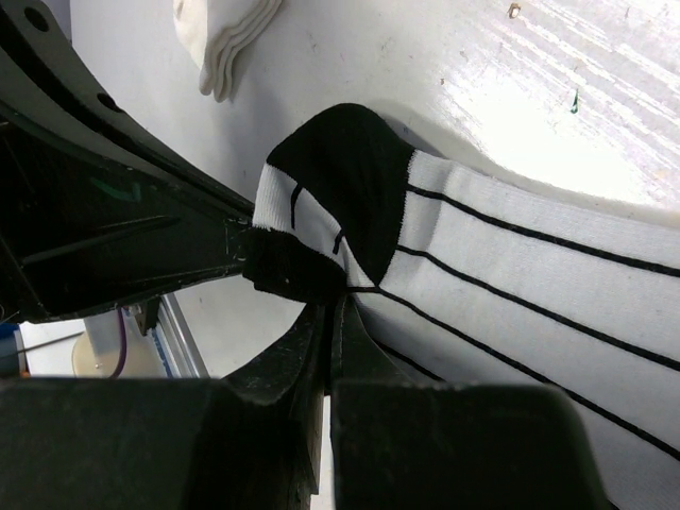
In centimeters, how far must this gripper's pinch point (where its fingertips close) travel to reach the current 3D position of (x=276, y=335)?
6.8

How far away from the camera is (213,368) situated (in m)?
0.289

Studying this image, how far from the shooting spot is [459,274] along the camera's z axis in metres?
0.108

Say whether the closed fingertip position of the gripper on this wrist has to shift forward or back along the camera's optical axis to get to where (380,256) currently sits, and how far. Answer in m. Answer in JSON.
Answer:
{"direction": "back", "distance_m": 0.026}

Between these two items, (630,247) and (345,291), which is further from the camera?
(345,291)

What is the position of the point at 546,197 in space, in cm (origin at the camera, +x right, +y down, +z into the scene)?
(4.4, -1.3, 9.3)

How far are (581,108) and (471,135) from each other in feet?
0.087

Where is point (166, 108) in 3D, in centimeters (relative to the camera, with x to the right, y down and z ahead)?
(-11.9, -9.4, 27.2)

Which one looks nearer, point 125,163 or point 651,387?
point 651,387

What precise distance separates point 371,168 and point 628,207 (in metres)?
0.064

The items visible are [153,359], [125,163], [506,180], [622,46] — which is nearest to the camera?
[622,46]

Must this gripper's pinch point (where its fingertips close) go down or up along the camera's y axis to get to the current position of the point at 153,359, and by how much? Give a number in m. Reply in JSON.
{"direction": "down", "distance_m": 0.086}

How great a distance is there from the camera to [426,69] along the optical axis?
112 mm

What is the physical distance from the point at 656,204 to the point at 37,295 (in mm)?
171

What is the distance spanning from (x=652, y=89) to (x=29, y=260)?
0.170 metres

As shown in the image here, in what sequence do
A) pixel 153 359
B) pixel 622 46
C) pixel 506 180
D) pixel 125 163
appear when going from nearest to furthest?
pixel 622 46 → pixel 506 180 → pixel 125 163 → pixel 153 359

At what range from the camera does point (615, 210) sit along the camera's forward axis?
8.3 cm

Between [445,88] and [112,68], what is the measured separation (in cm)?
36.0

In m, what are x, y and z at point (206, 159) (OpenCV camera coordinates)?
(-0.080, -0.053, 0.236)

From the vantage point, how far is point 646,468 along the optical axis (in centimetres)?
8.2

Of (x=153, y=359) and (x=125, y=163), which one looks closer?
(x=125, y=163)

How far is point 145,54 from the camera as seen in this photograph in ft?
0.946

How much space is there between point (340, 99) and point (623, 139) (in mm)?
88

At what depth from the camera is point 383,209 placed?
11.9cm

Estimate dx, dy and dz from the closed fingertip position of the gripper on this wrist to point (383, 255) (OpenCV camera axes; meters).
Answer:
(0.015, -0.018, -0.026)

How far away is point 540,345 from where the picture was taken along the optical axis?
0.095 m

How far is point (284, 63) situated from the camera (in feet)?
0.533
